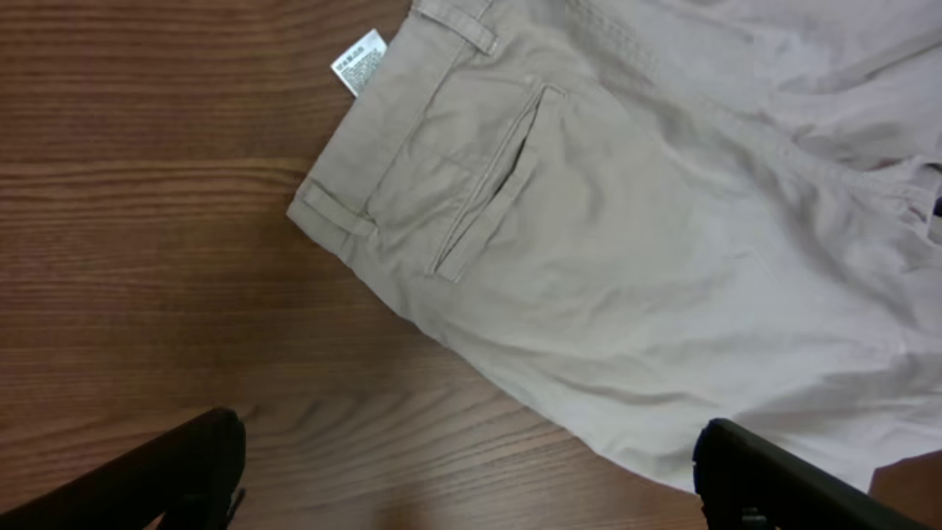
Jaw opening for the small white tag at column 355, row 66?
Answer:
21 mm
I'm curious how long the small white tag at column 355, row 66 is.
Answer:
36 mm
